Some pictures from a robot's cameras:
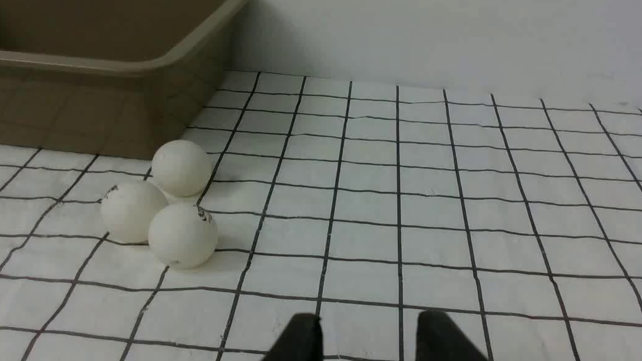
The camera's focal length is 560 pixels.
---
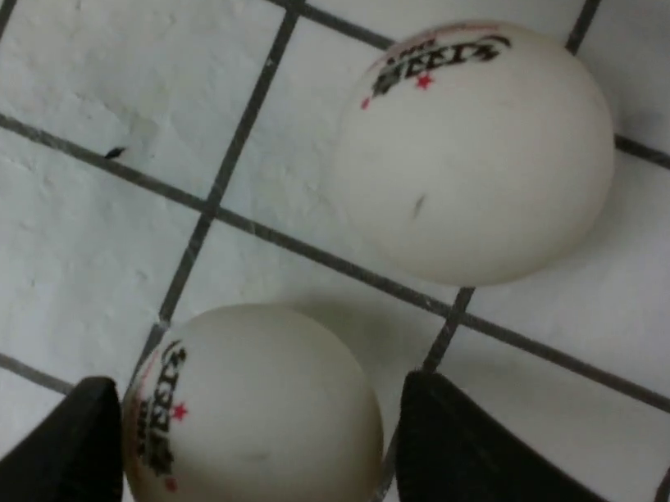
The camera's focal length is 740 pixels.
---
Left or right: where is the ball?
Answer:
right
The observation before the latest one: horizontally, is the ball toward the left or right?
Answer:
left
